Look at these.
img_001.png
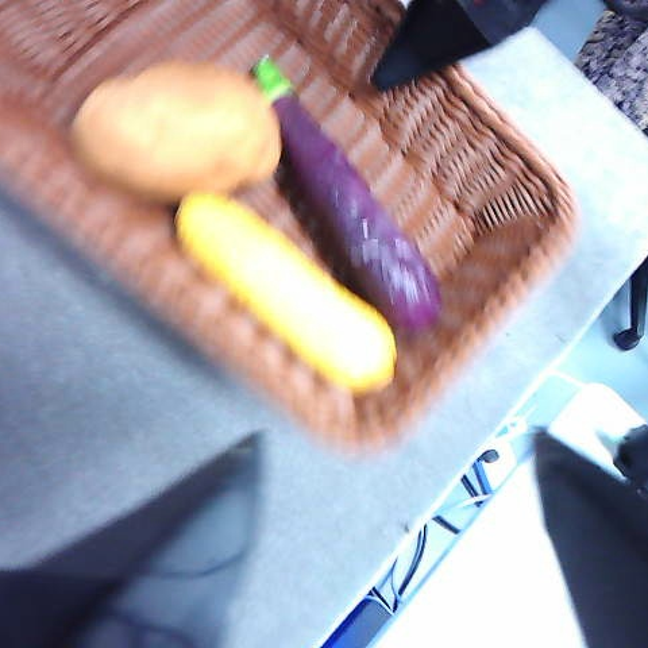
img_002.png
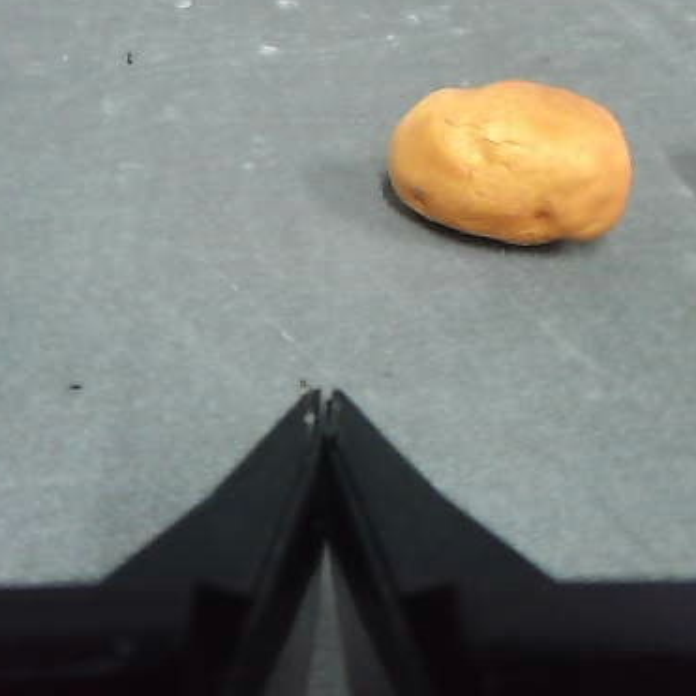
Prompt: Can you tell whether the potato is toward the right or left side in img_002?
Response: Right.

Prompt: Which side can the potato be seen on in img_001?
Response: Left.

